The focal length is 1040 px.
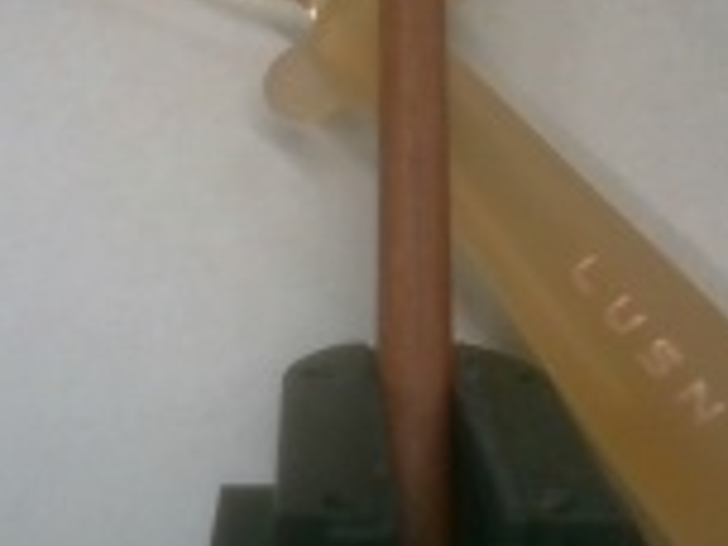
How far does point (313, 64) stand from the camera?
0.12 metres

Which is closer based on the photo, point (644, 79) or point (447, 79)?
point (447, 79)

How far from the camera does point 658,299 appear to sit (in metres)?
0.10

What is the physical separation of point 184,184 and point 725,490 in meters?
0.07

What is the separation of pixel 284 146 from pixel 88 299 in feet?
0.10

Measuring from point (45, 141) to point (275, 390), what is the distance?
4.5 cm

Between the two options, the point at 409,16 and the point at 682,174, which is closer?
the point at 409,16

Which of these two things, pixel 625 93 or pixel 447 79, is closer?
pixel 447 79

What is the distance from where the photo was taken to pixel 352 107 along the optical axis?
0.402 feet

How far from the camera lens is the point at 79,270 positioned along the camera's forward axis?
0.13 m

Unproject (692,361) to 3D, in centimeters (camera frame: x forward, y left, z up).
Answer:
(10.1, -3.1, -0.9)

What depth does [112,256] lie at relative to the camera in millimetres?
127

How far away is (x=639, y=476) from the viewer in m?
0.10

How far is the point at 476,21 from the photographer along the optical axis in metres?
0.13

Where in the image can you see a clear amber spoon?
(596,332)

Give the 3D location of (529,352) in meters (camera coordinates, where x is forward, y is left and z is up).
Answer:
(0.096, -0.015, -0.007)

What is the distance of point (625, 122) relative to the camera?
0.12 m

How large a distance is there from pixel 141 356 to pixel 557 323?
50 millimetres
